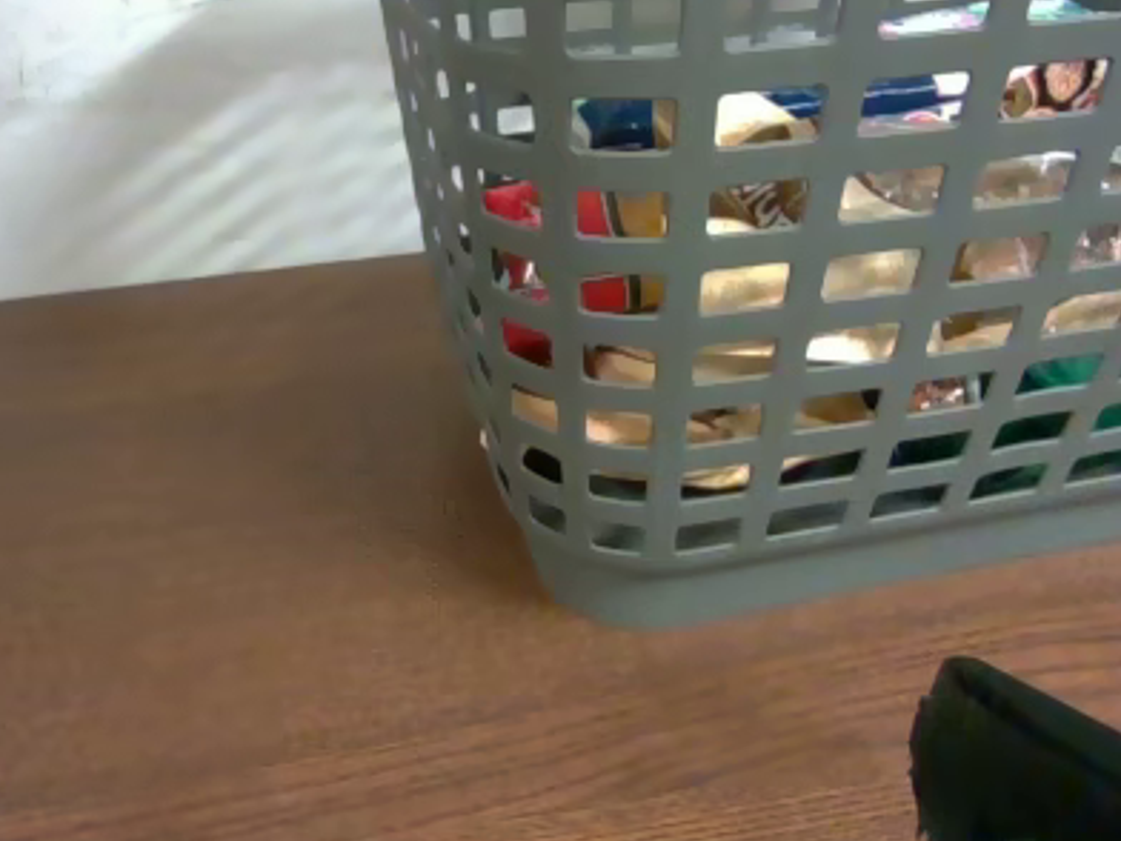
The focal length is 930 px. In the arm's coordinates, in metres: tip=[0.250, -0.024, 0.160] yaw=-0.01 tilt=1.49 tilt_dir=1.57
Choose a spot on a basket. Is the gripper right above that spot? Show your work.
Basket: pixel (859, 424)
Where the gripper would land: below the image
Gap right in the image ~ 0.117 m
Gap up in the image ~ 0.178 m
Image right, in the arm's axes = (cos(yaw), sin(yaw)) = (cos(-0.01), sin(-0.01)) = (1.000, -0.010)
Image up, in the arm's axes = (-sin(yaw), cos(yaw)) = (0.010, 1.000)
Move = gap right * image right + gap up * image up = 0.117 * (1.000, -0.010) + 0.178 * (0.010, 1.000) = (0.119, 0.177) m
Target = tip + move = (0.250, -0.024) + (0.119, 0.177) = (0.369, 0.153) m
Distance to move = sqrt(0.119**2 + 0.177**2) = 0.213 m
Lined up (within 0.02 m)? 0.213 >= 0.02, so no
